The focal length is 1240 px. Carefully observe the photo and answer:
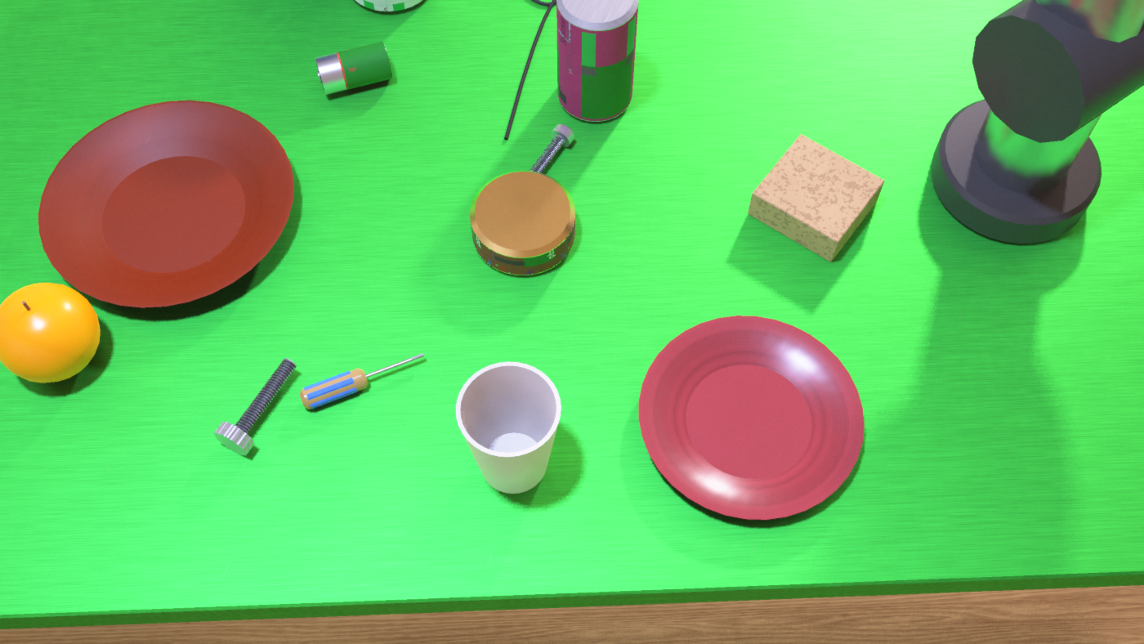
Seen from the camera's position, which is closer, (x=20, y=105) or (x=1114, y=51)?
(x=1114, y=51)

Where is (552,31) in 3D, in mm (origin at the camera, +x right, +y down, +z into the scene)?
(-18, -266, 1135)

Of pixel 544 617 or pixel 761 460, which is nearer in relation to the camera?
pixel 761 460

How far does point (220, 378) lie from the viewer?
95.8 centimetres

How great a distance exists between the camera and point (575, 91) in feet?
3.44

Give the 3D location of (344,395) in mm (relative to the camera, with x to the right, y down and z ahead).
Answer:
(-173, 56, 944)

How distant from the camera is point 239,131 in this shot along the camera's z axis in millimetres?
1054

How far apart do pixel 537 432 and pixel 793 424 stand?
0.635ft

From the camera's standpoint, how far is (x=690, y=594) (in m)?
0.88

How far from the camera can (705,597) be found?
0.89 m

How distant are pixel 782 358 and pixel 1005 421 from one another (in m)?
0.17

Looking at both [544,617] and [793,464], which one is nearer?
[793,464]

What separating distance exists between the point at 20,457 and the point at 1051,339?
0.80 m

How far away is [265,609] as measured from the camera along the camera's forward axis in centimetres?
87.3

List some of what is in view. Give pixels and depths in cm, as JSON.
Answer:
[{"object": "screwdriver", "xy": [341, 385], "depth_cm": 93.6}, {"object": "box", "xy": [815, 197], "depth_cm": 100.6}]

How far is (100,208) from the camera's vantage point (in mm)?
1030

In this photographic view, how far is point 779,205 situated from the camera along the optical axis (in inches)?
39.45

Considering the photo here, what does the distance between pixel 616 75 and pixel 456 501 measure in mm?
379
